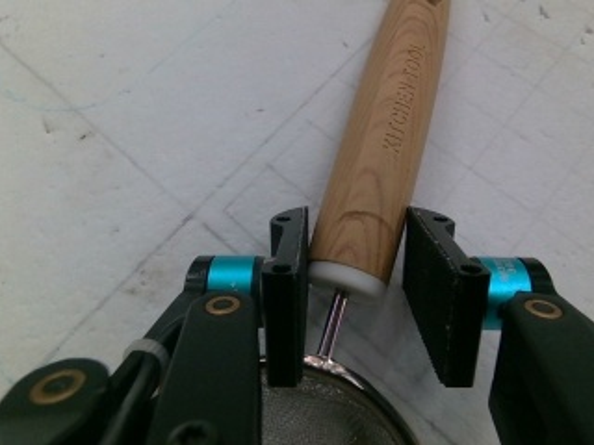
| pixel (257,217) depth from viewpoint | 0.120 m |
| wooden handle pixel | (385,151) |
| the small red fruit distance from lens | no small red fruit visible |
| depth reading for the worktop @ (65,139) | 0.134 m |
